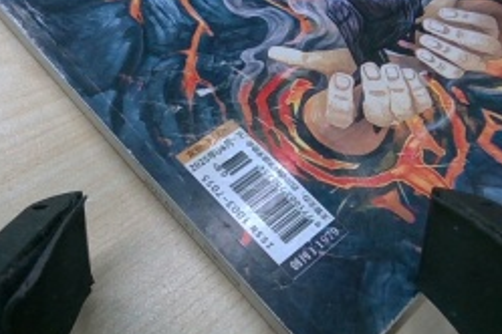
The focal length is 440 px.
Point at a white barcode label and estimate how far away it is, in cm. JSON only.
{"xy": [244, 178], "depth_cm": 11.4}
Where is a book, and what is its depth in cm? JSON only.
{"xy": [309, 79], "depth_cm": 13.4}
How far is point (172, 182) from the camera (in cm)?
11.3
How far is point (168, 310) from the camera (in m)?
0.103
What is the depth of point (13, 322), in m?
0.062
